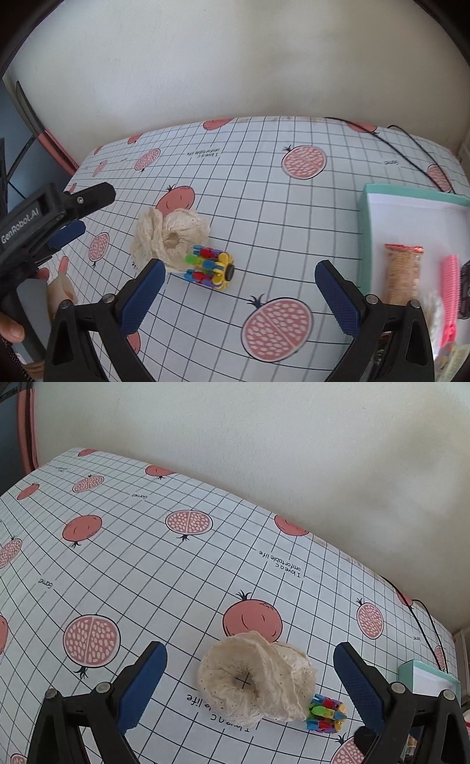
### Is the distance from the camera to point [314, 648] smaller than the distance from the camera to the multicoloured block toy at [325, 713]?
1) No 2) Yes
1

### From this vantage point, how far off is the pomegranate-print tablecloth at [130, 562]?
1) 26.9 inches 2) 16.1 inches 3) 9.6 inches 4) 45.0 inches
3

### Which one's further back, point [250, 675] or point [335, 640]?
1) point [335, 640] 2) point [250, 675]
1

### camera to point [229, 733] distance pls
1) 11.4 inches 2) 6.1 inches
2

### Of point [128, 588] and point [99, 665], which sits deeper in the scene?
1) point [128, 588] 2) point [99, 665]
1

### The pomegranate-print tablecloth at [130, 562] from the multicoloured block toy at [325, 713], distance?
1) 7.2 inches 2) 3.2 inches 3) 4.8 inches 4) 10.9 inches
4

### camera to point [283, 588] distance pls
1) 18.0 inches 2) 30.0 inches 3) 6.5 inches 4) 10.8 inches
4

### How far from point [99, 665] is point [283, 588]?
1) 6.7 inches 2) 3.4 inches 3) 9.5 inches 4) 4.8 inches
3

